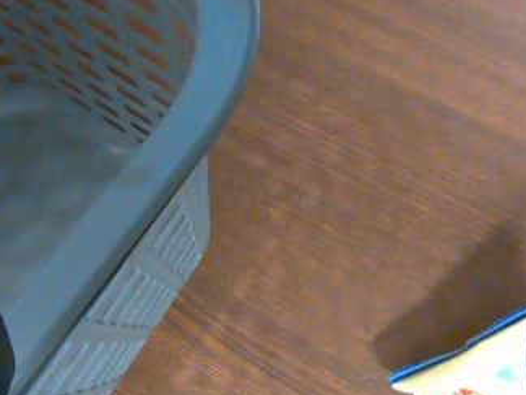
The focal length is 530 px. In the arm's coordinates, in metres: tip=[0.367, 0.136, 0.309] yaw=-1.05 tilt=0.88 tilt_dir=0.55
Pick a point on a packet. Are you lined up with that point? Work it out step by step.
Packet: pixel (469, 386)
Spot straight below the gripper: (286, 374)
Gap right in the image ≈ 0.126 m
Gap up in the image ≈ -0.008 m
Image right, in the arm's axes = (cos(yaw), sin(yaw)) = (cos(-1.05), sin(-1.05)) = (0.498, -0.867)
Image up, in the arm's axes = (-sin(yaw), cos(yaw)) = (0.867, 0.498)
Move = gap right · image right + gap up · image up = 0.126 · (0.498, -0.867) + (-0.008) · (0.867, 0.498) = (0.056, -0.113) m
Goal = tip + move = (0.367, 0.136) + (0.056, -0.113) = (0.423, 0.023) m
Length of the move = √(0.056² + (-0.113)²) = 0.126 m
Lined up (within 0.02 m)? 0.126 ≥ 0.02, so no
